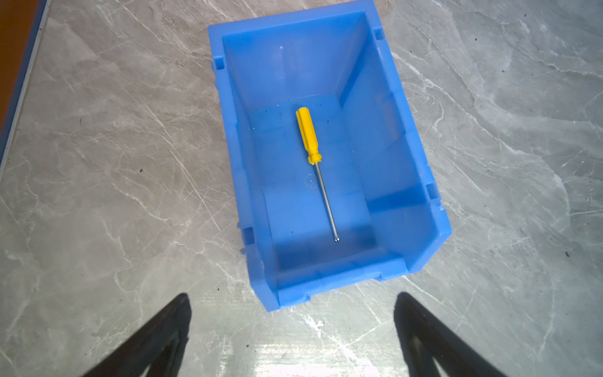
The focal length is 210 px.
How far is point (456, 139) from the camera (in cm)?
30.1
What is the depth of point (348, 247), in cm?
26.3
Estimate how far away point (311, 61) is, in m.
0.231
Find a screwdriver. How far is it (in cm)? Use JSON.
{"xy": [306, 127], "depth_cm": 26.8}
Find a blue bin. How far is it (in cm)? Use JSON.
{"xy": [312, 58], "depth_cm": 22.8}
